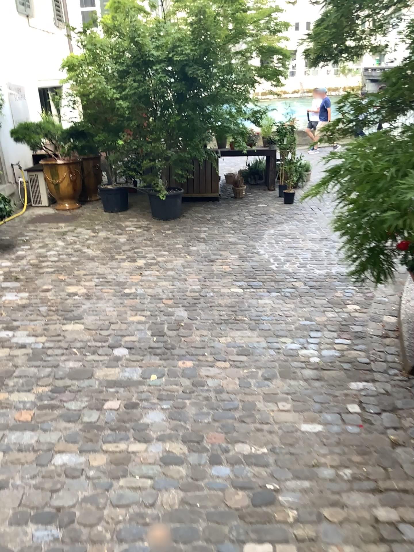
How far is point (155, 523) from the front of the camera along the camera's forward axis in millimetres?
1763

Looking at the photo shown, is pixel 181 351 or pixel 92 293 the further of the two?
pixel 92 293

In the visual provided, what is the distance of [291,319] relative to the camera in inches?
137

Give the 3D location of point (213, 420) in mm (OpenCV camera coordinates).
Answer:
(38, 781, 2377)

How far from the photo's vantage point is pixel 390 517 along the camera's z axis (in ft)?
5.94

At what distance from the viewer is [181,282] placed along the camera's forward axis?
4.17 meters

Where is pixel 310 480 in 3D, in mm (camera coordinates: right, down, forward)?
(454, 917, 1992)

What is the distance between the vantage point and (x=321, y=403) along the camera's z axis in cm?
253

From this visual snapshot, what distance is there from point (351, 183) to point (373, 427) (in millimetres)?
1496

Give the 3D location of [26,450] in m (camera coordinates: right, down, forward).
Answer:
(-0.84, 0.85, 2.15)

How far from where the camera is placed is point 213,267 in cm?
455

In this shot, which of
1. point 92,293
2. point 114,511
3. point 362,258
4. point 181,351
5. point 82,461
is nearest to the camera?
point 362,258

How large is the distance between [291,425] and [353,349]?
0.95 m

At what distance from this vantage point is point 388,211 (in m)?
1.27

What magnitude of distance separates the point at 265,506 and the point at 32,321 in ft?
7.55

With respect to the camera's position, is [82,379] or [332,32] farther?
[82,379]

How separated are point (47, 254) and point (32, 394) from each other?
2610mm

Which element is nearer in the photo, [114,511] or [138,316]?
[114,511]

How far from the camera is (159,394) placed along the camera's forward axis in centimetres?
258

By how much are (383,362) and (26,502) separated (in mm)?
2185

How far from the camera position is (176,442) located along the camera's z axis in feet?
7.27

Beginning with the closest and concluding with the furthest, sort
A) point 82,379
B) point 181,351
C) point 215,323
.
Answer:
1. point 82,379
2. point 181,351
3. point 215,323

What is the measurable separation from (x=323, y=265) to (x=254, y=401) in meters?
2.38
